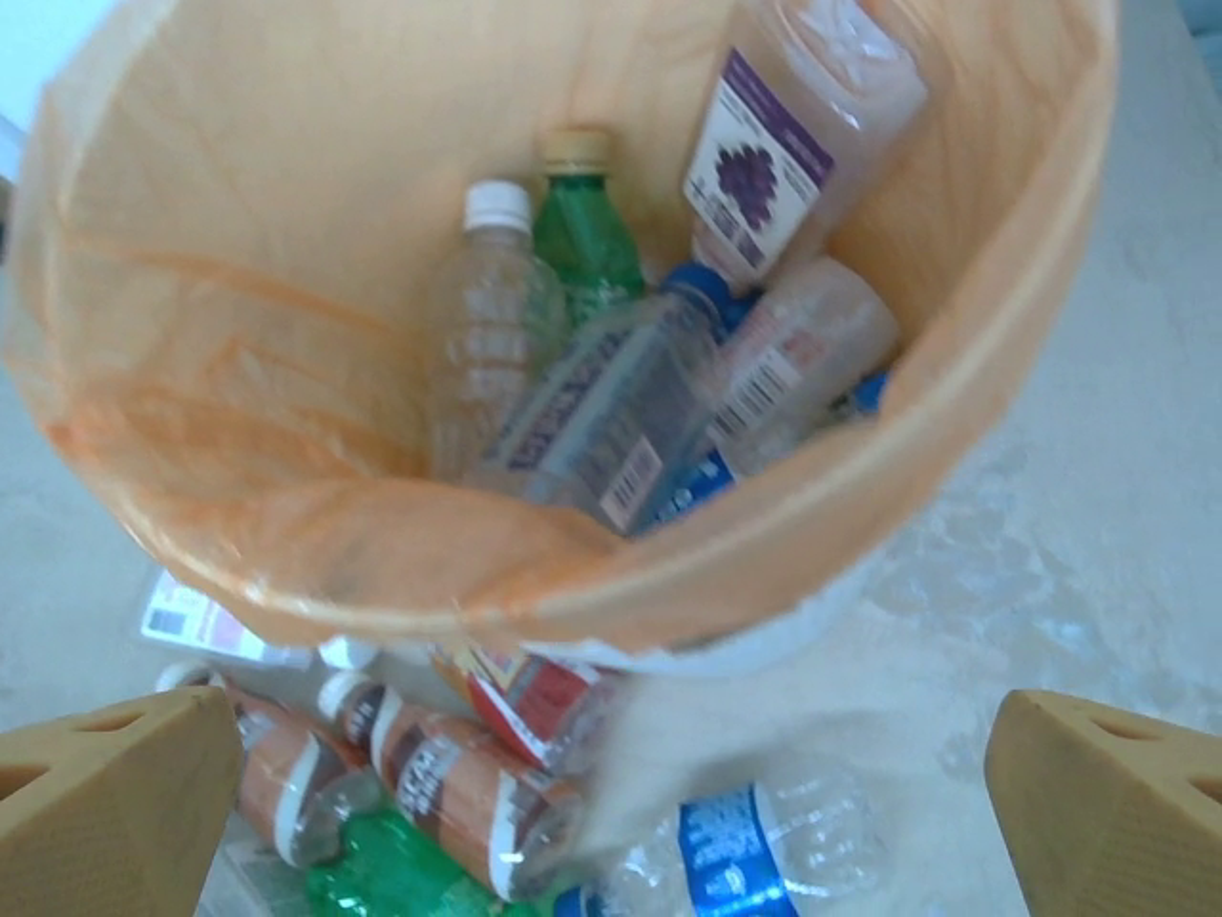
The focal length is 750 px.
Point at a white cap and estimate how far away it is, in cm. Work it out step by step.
Pixel: (493, 201)
Opposite edges: (466, 205), (531, 207)
Span in the image = √((531 - 466)² + (207 - 205)²) = 65 px
Actual span ≈ 2.9 cm
Depth = focal length · actual span / span in the image = 750 · 2.9 / 65 = 33.5 cm
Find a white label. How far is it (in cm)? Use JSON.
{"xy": [634, 482], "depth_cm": 26.9}
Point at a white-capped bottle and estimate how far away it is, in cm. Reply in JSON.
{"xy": [499, 316], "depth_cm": 31.3}
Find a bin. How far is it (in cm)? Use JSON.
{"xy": [249, 172], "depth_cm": 26.6}
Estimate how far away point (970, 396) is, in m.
0.124
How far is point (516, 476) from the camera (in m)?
0.253
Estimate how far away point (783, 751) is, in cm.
38.0
